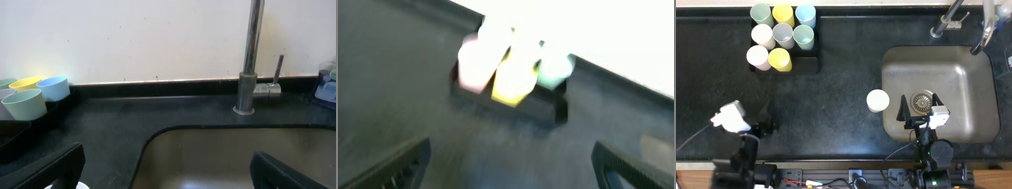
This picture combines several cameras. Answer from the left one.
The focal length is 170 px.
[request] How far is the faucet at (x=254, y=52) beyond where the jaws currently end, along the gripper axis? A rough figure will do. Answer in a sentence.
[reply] The approach-axis offset between the TCP and the faucet at (x=254, y=52) is 31 centimetres.
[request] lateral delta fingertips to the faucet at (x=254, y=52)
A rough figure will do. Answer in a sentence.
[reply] The lateral offset of the faucet at (x=254, y=52) from the gripper fingertips is 17 centimetres right.
